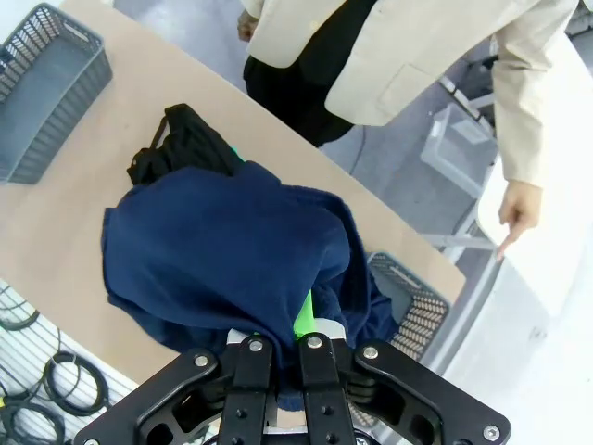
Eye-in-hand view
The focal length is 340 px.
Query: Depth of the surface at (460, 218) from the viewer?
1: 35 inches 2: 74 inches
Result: 2
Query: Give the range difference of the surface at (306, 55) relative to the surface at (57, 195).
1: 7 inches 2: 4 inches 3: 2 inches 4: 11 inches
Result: 2
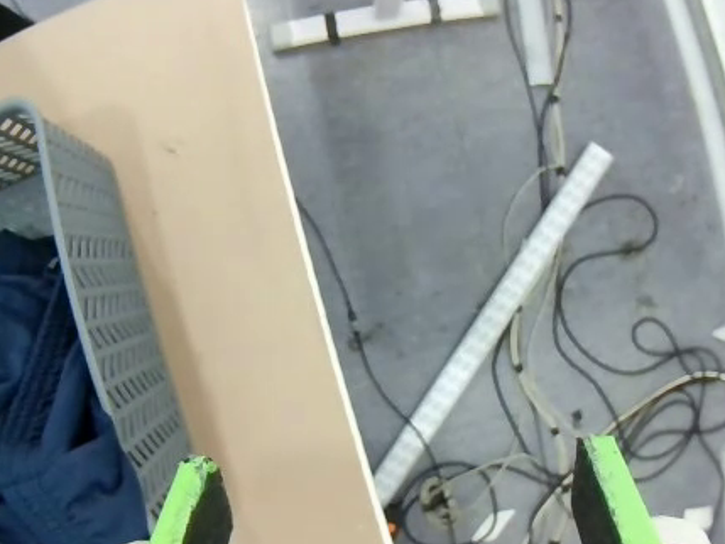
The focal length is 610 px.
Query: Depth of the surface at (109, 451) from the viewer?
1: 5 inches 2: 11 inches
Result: 2
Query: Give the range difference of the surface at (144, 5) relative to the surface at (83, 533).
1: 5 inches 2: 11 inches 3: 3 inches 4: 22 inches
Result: 1
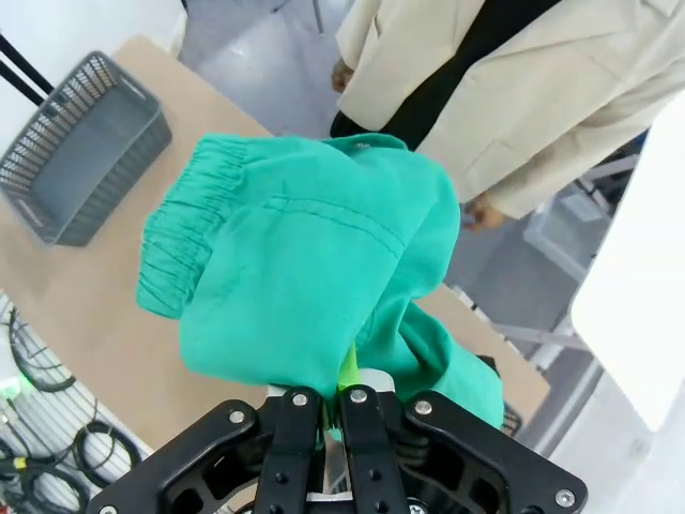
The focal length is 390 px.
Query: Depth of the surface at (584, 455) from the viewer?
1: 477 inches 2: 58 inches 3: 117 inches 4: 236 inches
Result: 2
